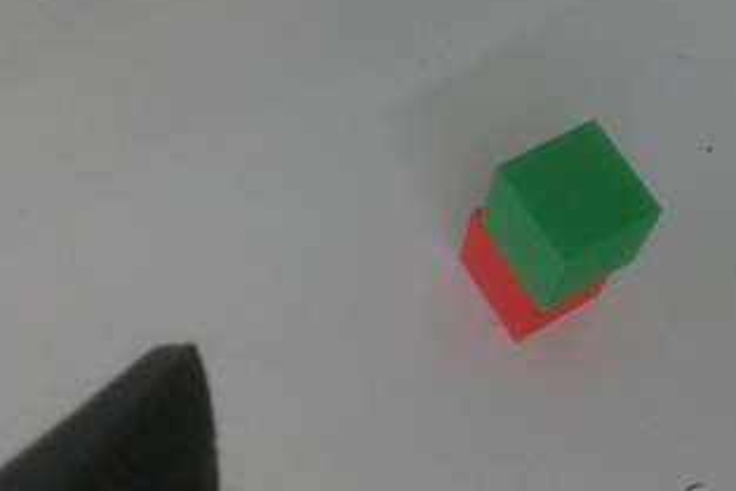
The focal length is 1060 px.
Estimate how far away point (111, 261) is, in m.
0.49
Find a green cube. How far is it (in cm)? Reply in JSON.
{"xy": [572, 210], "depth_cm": 42.8}
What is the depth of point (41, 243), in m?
0.49
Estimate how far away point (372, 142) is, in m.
0.55
